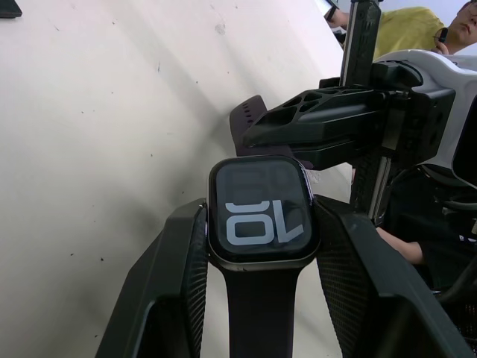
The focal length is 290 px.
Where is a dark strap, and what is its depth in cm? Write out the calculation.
Position in the image: (261, 294)
Endpoints: (229, 313), (293, 313)
Apparent size = 293 - 229 = 64 px
Physical size ≈ 2.1 cm
Depth = focal length · physical size / apparent size = 290 · 2.1 / 64 = 9.5 cm
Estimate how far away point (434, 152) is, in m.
0.15
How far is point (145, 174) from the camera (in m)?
0.15
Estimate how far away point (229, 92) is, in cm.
24.8
